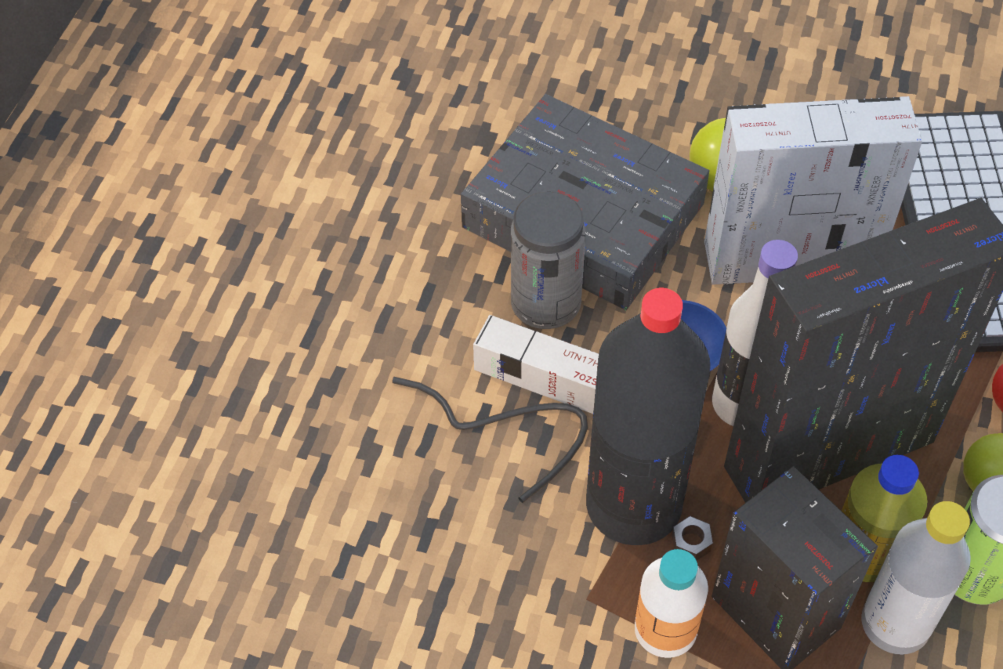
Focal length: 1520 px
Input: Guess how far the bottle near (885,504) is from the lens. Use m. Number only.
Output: 1.25
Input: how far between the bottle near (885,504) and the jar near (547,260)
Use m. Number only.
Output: 0.37
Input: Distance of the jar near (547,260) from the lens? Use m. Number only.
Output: 1.39
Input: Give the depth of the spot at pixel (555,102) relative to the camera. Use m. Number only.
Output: 1.59
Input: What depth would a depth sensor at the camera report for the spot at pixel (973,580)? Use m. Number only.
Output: 1.29
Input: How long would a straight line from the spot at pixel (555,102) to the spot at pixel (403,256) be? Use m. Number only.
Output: 0.23
